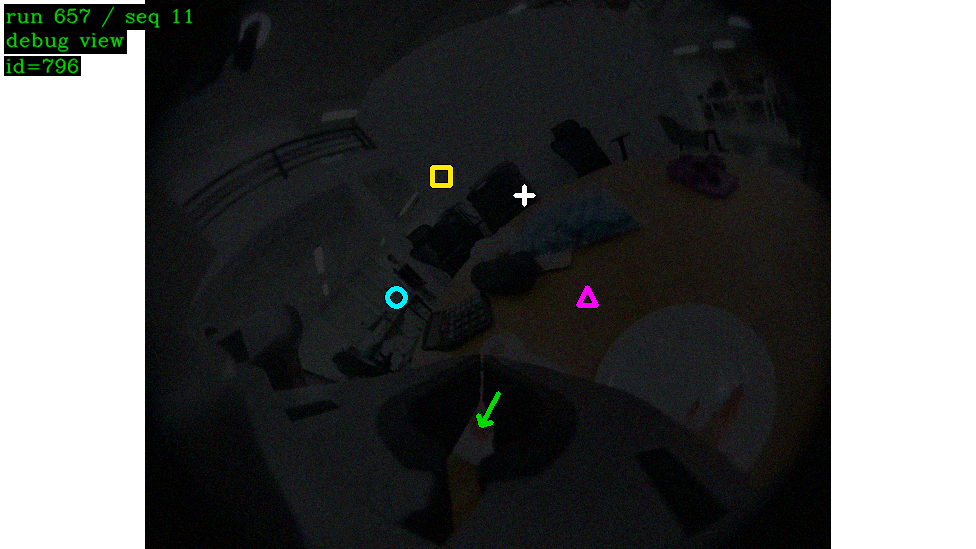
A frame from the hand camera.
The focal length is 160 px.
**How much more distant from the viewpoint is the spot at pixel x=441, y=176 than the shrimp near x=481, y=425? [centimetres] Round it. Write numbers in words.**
One hundred eighty-nine centimetres

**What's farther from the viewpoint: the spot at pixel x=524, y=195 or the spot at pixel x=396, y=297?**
The spot at pixel x=396, y=297

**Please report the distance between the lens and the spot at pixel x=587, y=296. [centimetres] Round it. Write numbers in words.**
Nineteen centimetres

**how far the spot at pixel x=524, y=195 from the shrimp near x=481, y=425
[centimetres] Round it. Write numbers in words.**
One hundred sixty centimetres

